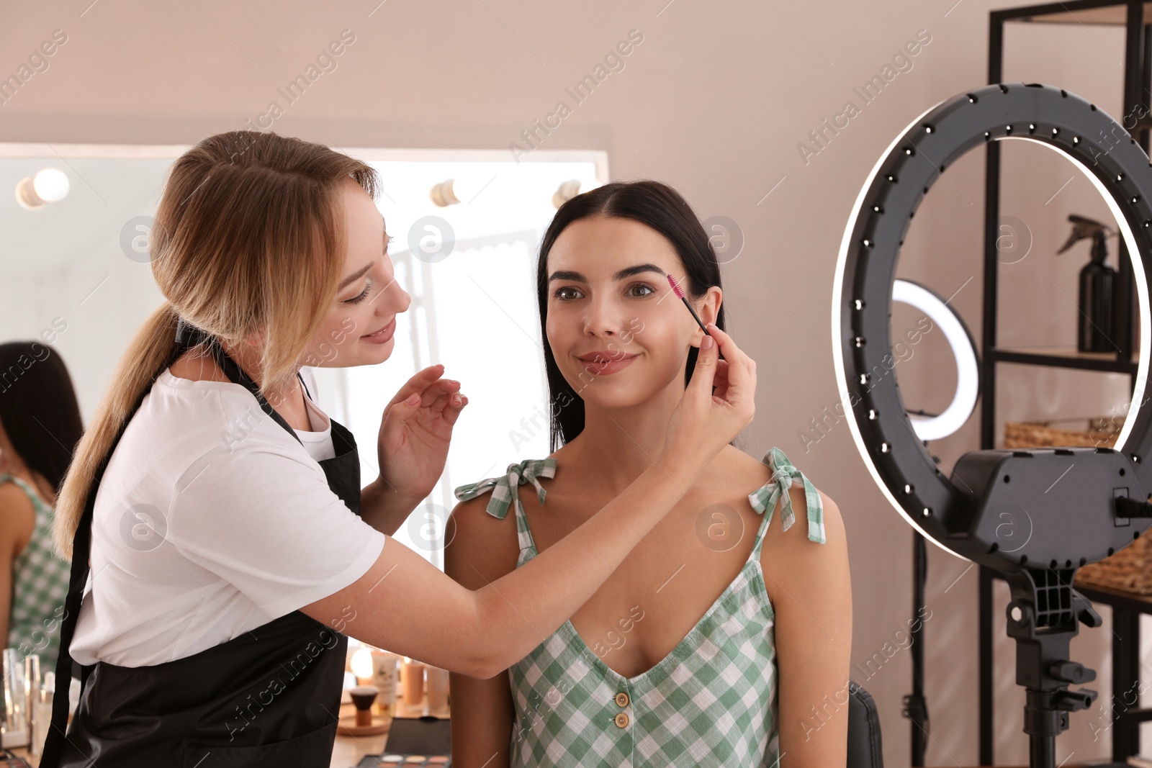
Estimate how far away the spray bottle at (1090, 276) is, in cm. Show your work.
Edges: (1085, 217), (1090, 352)
True size ≈ 30.7 cm
Size in pixels = sqrt((1090 - 1085)^2 + (352 - 217)^2) = 135 px
Focal length ≈ 970 px
Distance = focal length * true size / size in pixels = 970 * 30.7 / 135 = 220.6 cm
